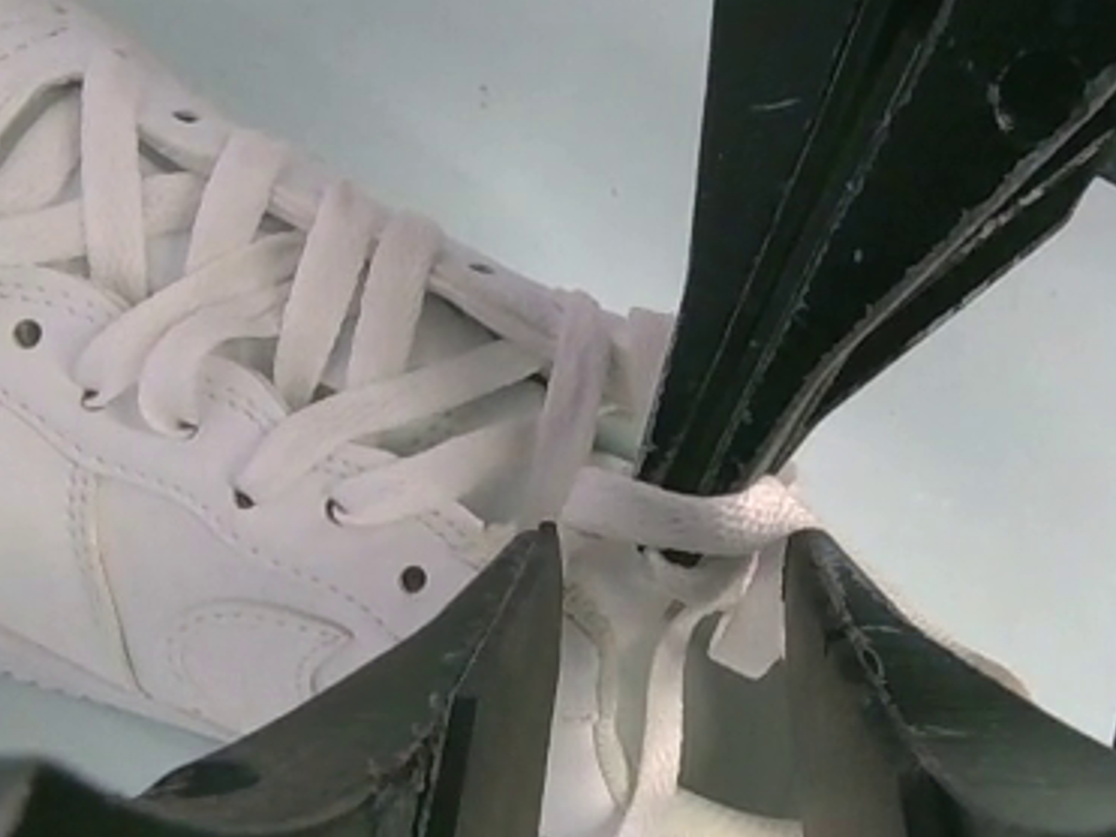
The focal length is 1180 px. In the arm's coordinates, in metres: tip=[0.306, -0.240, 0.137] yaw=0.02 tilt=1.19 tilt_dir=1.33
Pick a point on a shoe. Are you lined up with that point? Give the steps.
Shoe: at (151, 423)
Where the gripper would land if it went straight down: (666, 557)
Gap right in the picture: about -0.055 m
Gap up in the picture: about 0.020 m
Picture right, in the arm's axes = (cos(yaw), sin(yaw)) = (cos(0.02), sin(0.02)) = (1.000, 0.020)
Picture up, in the arm's axes = (-sin(yaw), cos(yaw)) = (-0.020, 1.000)
Move = gap right * picture right + gap up * picture up = -0.055 * (1.000, 0.020) + 0.020 * (-0.020, 1.000) = (-0.055, 0.019) m
New position = tip + move = (0.306, -0.240) + (-0.055, 0.019) = (0.251, -0.221) m
Distance to move = sqrt((-0.055)^2 + 0.019^2) = 0.058 m
Lined up (within 0.02 m)? 0.058 >= 0.02, so no
